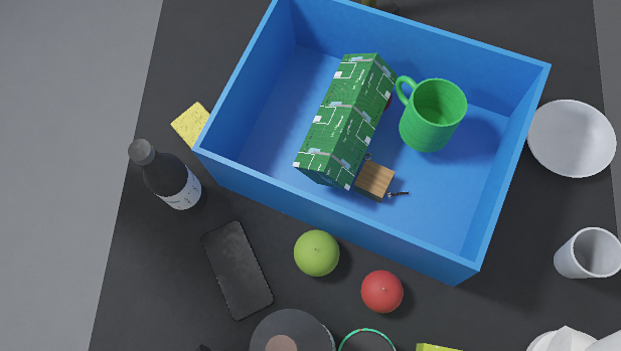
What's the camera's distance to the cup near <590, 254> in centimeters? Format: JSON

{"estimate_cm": 79.2}

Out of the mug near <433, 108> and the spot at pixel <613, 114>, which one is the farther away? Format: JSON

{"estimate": "spot at pixel <613, 114>"}

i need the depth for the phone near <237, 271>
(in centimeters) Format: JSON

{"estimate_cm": 83.3}

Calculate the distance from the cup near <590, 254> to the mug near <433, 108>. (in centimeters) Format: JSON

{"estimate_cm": 30.7}

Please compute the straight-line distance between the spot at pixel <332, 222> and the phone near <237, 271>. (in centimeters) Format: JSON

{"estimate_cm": 18.1}

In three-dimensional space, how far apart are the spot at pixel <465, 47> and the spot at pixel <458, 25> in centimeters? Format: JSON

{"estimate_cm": 21.2}

